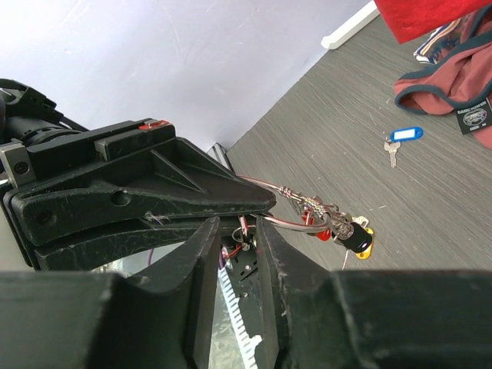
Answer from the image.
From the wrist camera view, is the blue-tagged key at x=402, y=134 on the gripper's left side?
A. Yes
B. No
B
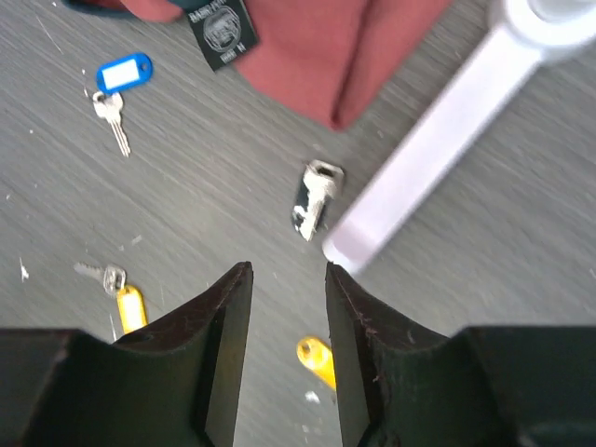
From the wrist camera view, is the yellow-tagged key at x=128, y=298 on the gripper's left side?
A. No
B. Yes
B
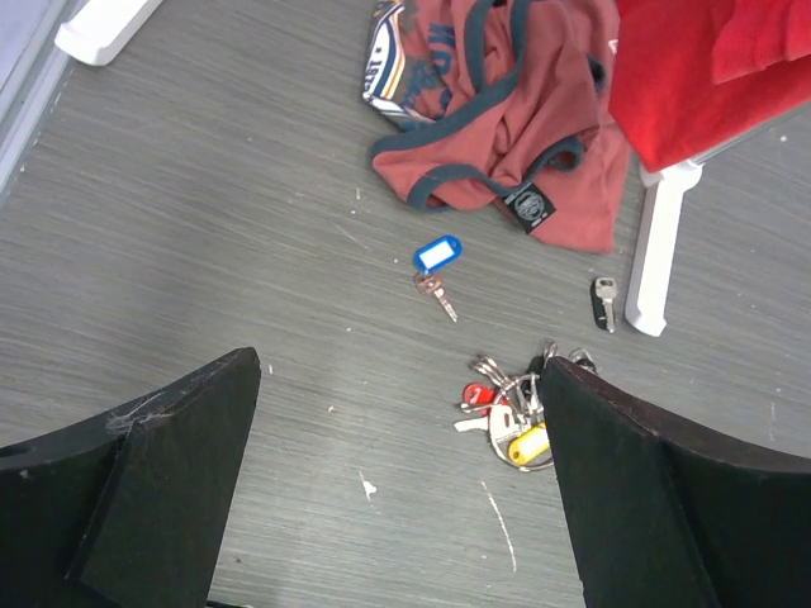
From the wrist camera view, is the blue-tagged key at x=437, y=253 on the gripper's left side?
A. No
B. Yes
A
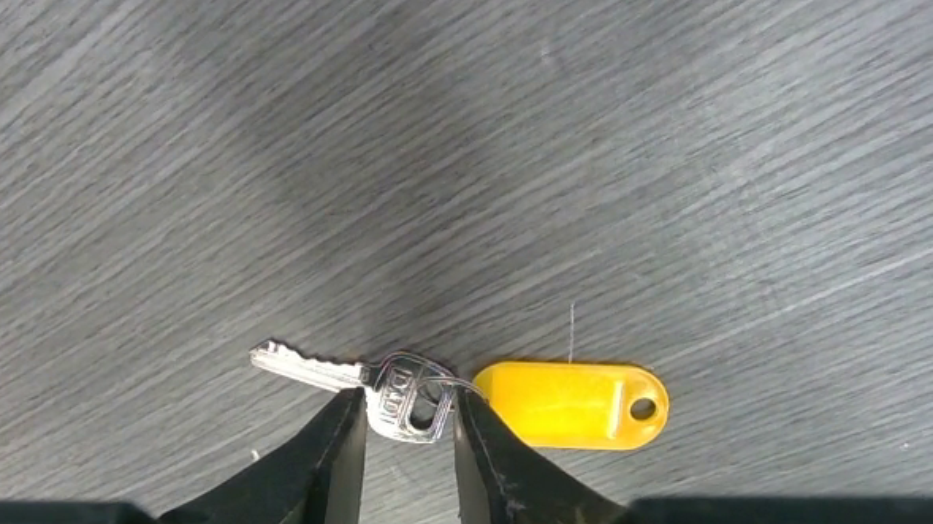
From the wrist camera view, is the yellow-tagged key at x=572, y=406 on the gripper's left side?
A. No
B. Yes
A
